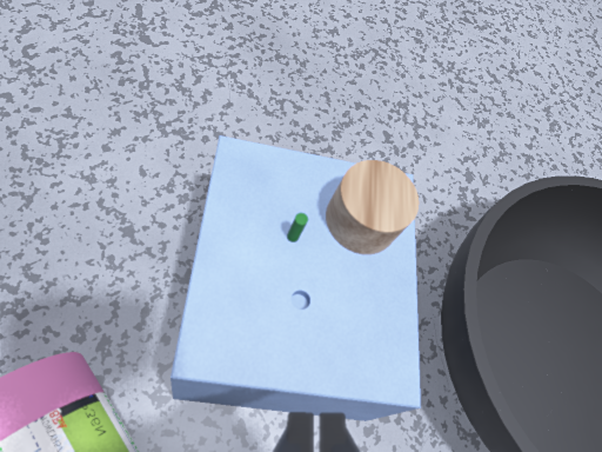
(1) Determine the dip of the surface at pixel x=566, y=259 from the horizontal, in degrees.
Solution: Around 46°.
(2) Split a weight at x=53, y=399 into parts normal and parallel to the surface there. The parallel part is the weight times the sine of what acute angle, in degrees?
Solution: Around 33°.
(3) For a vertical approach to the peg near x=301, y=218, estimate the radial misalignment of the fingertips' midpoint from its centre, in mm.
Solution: Around 62 mm.
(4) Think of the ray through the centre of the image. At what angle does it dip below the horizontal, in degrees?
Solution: Around 61°.
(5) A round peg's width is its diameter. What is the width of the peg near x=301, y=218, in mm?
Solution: Around 4 mm.
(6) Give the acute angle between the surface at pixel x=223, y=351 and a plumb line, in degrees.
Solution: Around 90°.
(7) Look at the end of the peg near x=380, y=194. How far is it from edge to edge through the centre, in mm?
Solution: Around 27 mm.
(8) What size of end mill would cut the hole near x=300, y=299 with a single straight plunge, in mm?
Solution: Around 6 mm.
